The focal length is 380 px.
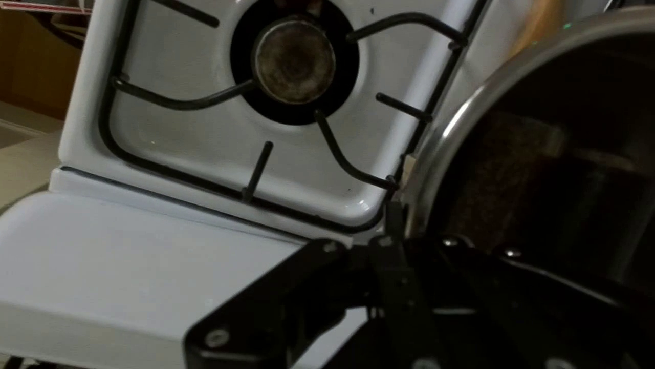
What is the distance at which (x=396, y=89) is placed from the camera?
31.4 centimetres

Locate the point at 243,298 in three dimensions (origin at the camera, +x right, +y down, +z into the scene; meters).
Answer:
(-0.023, 0.029, 0.098)

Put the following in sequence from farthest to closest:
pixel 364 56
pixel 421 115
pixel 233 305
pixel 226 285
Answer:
pixel 364 56, pixel 421 115, pixel 226 285, pixel 233 305

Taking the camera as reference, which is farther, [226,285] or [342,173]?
[342,173]

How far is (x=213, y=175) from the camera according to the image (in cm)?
30.3

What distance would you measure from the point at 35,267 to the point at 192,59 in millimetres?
168

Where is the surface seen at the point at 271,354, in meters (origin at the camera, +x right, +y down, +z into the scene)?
(-0.013, 0.039, 0.086)

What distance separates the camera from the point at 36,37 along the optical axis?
1.023 m

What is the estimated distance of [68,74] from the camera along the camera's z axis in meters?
1.061

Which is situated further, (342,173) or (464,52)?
(342,173)

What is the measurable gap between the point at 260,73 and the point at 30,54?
1.116m

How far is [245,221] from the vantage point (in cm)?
30.8

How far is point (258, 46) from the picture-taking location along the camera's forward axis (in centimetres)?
27.5

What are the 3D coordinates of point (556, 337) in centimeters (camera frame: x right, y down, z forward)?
(4.6, 3.1, 7.7)

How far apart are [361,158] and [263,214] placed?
0.097 m

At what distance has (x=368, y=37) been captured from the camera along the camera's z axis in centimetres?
29.8

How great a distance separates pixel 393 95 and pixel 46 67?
1148 millimetres

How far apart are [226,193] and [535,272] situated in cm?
23.2

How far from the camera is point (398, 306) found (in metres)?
0.089

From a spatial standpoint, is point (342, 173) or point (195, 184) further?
point (342, 173)

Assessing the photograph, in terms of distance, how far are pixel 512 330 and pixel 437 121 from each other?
0.806ft

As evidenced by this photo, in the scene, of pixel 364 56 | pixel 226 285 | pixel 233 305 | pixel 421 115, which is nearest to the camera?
pixel 233 305

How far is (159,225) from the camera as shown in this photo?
26.6cm
